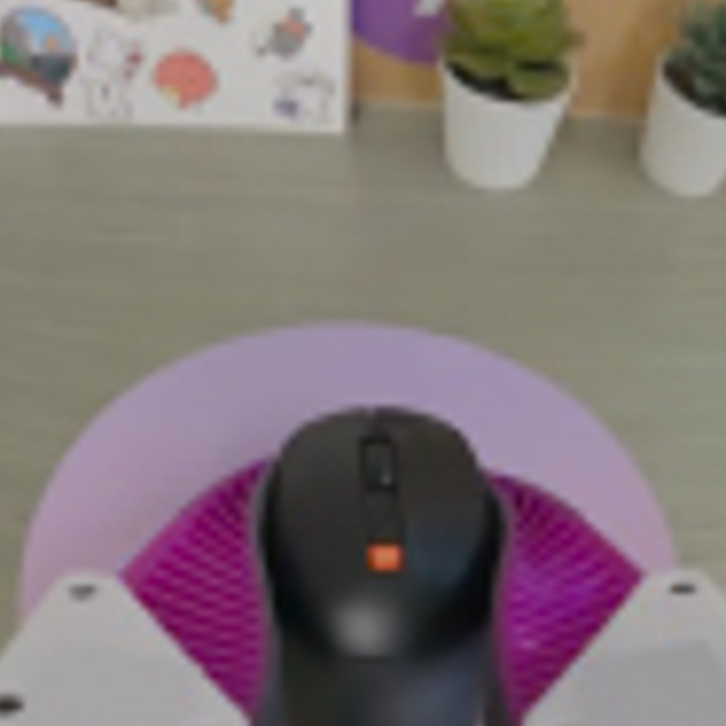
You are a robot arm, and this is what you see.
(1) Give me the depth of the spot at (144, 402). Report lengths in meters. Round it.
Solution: Roughly 0.26 m.
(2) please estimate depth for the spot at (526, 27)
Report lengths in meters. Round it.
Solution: Roughly 0.25 m.
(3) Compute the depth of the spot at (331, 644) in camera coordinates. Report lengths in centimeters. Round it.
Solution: Roughly 12 cm.
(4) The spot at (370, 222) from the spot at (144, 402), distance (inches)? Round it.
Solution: Roughly 5 in.
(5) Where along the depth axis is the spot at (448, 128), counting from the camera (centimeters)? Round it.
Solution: Roughly 31 cm.
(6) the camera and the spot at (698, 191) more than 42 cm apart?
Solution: No.
